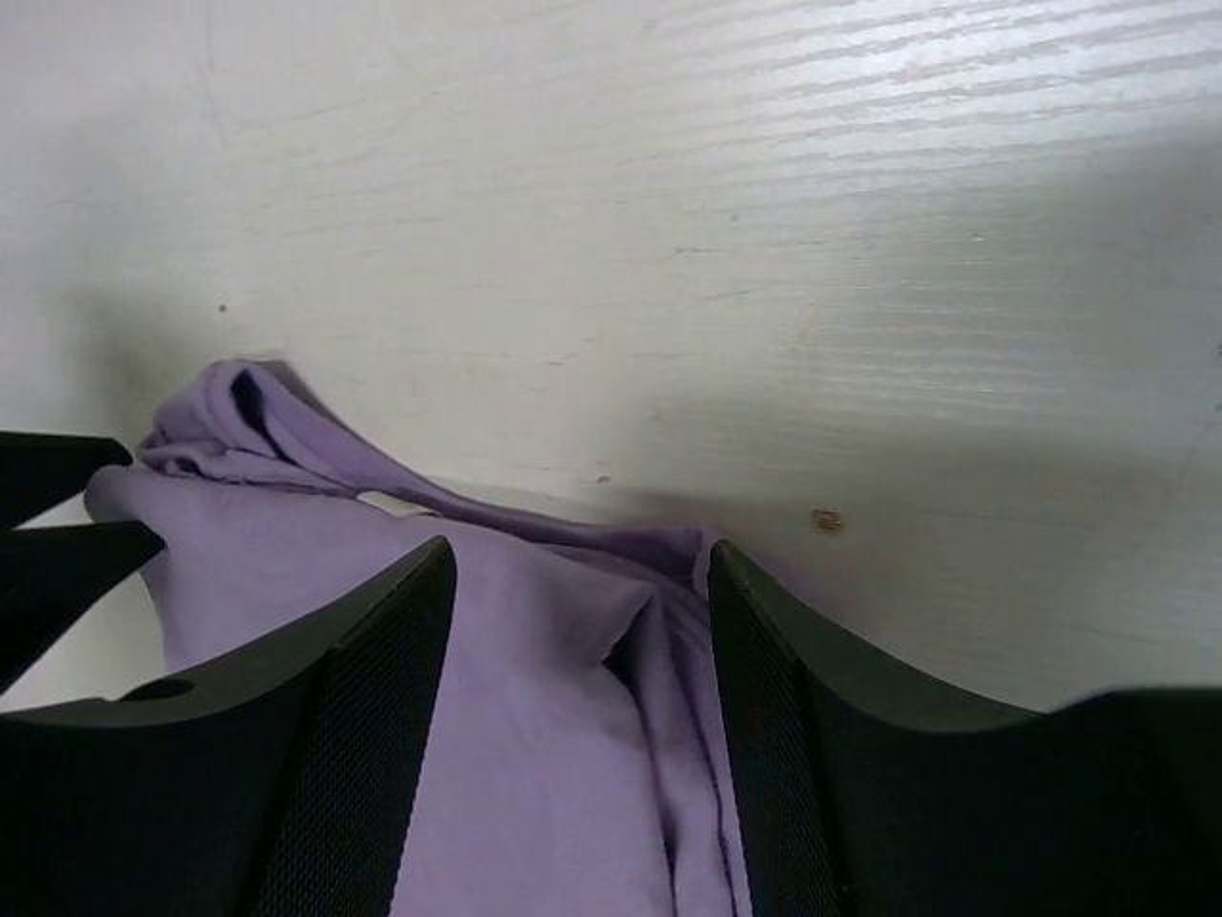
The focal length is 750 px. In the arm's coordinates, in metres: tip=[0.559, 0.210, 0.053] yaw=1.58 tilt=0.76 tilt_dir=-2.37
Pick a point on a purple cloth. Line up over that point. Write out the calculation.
Purple cloth: pixel (575, 793)
Where the gripper would land: (662, 498)
Gap right in the image ≈ -0.015 m
Gap up in the image ≈ -0.086 m
Image right, in the arm's axes = (cos(yaw), sin(yaw)) = (cos(1.58), sin(1.58)) = (-0.009, 1.000)
Image up, in the arm's axes = (-sin(yaw), cos(yaw)) = (-1.000, -0.009)
Move = gap right × image right + gap up × image up = -0.015 × (-0.009, 1.000) + (-0.086) × (-1.000, -0.009) = (0.086, -0.014) m
Target = tip + move = (0.559, 0.210) + (0.086, -0.014) = (0.645, 0.196) m
Length of the move = √(0.086² + (-0.014)²) = 0.087 m
Lined up before moving (within 0.02 m)? 0.087 ≥ 0.02, so no
